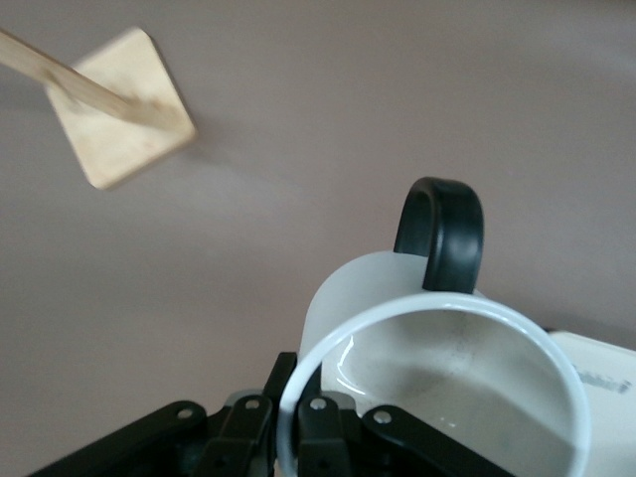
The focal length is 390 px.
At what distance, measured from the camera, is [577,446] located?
0.434ft

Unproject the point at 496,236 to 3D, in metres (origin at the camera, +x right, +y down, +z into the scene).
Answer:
(0.209, -0.008, 0.458)

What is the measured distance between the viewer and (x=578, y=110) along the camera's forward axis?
446 millimetres

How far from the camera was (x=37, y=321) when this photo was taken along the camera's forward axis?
53.2 cm

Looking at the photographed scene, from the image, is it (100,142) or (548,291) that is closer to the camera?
(548,291)

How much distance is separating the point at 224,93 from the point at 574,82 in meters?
0.42

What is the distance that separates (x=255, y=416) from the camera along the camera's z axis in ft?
0.36

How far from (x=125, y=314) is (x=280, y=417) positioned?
0.47 m

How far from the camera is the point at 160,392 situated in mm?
511

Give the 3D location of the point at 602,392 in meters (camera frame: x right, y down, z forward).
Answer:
(0.326, 0.173, 0.443)

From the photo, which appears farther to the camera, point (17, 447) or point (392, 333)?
point (17, 447)

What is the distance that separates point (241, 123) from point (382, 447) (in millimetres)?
458

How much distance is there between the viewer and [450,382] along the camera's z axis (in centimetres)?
19.3

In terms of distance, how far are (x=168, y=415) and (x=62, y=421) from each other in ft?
1.84

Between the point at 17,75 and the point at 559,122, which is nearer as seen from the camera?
the point at 559,122

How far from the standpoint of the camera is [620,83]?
44.0 cm

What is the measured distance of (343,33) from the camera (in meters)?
0.48

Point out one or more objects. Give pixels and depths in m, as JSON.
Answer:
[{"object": "handle", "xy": [440, 233], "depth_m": 0.122}]
